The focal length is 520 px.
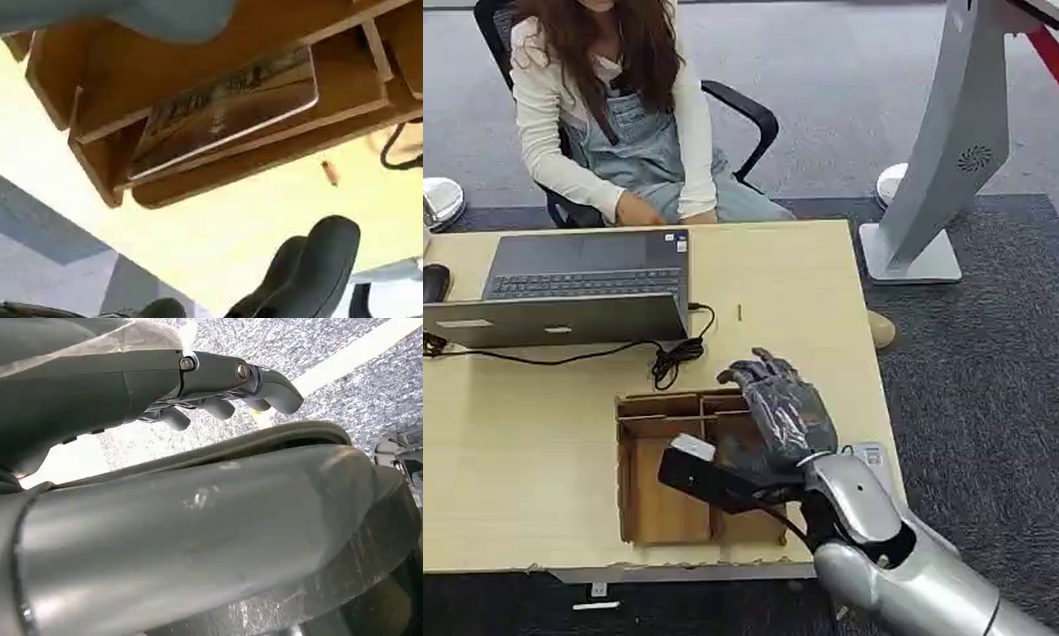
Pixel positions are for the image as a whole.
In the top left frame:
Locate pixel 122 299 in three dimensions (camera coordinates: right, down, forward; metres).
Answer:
(-0.243, 0.387, 1.401)

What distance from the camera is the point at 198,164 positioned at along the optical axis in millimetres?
186

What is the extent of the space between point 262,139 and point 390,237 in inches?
16.42

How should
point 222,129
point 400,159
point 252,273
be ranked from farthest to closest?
1. point 252,273
2. point 400,159
3. point 222,129

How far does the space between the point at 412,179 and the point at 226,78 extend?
340 mm

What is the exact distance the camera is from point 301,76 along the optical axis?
0.141 m

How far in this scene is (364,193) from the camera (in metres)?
0.463

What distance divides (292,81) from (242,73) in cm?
2.5

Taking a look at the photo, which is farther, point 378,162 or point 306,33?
point 378,162

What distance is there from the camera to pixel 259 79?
153mm

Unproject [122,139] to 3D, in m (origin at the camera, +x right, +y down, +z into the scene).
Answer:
(-0.034, -0.007, 0.201)

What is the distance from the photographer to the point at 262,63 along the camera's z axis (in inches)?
6.33

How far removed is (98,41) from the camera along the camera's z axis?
21.2 cm

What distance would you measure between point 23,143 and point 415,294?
3.050 m

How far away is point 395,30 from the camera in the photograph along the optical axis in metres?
0.176

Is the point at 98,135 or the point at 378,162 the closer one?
the point at 98,135

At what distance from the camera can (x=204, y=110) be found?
154mm
